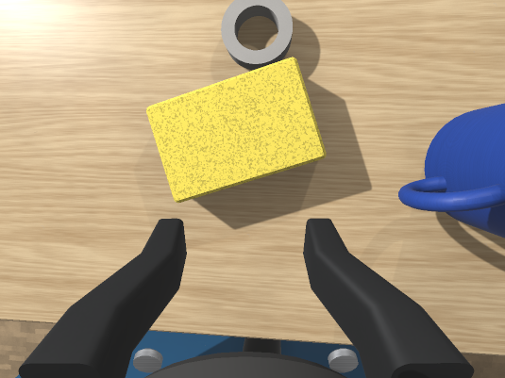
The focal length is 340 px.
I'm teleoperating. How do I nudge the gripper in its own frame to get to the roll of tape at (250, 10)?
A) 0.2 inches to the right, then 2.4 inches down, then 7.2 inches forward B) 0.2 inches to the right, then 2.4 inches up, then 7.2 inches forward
B) 0.2 inches to the right, then 2.4 inches up, then 7.2 inches forward
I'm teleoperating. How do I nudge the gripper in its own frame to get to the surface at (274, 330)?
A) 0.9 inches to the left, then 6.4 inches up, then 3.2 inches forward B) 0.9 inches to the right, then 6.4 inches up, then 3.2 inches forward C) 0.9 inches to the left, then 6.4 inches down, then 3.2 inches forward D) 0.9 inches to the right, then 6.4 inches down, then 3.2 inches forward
D) 0.9 inches to the right, then 6.4 inches down, then 3.2 inches forward
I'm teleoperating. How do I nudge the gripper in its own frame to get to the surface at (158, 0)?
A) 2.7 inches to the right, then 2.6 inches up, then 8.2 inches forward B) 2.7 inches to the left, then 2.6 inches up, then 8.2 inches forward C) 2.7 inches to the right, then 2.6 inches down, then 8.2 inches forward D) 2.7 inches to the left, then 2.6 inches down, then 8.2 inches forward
B) 2.7 inches to the left, then 2.6 inches up, then 8.2 inches forward
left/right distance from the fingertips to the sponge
0.2 inches to the left.
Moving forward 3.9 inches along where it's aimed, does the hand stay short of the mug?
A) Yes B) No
B) No
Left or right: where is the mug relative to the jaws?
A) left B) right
B) right
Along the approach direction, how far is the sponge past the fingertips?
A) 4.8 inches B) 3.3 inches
A) 4.8 inches
